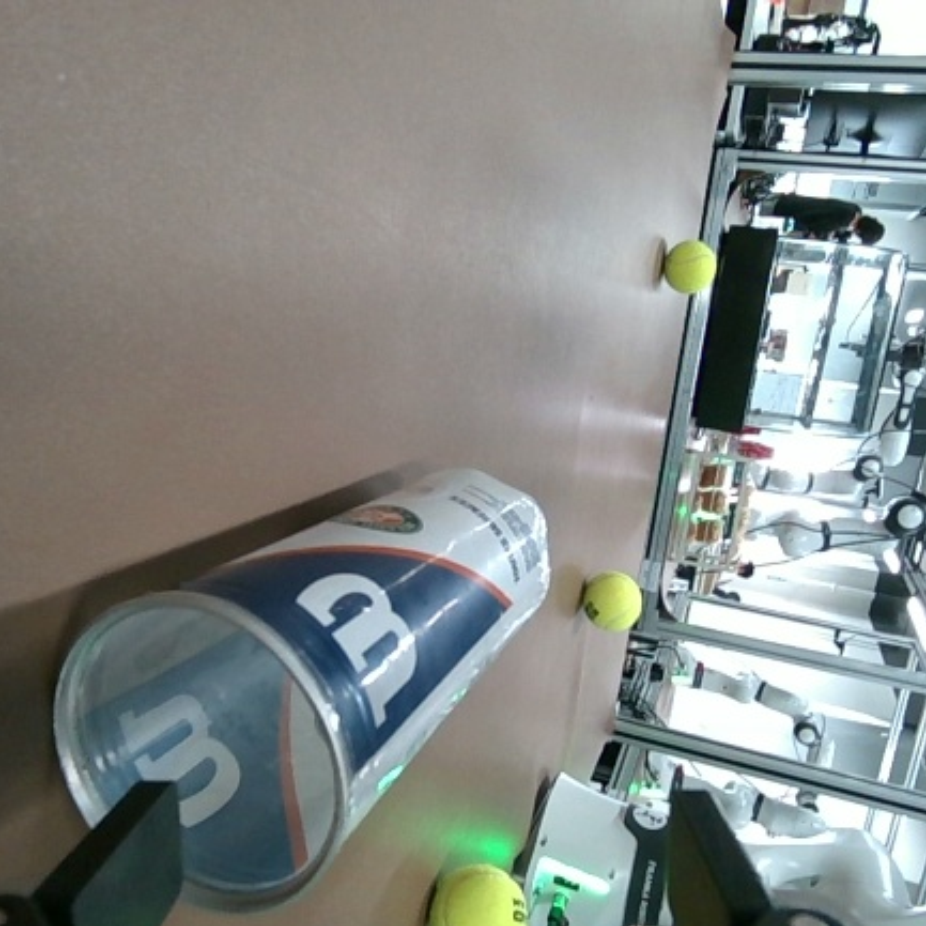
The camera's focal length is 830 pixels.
Q: If the gripper pulled the can at (187, 696) sideways toward itself, which way would the can at (187, 696) slide, right or left, from the camera's view?
A: Right.
Q: After trading the spots of the can at (187, 696) and the ball at (477, 918), which way would the can at (187, 696) have moved in the picture, left or right?
A: Right.
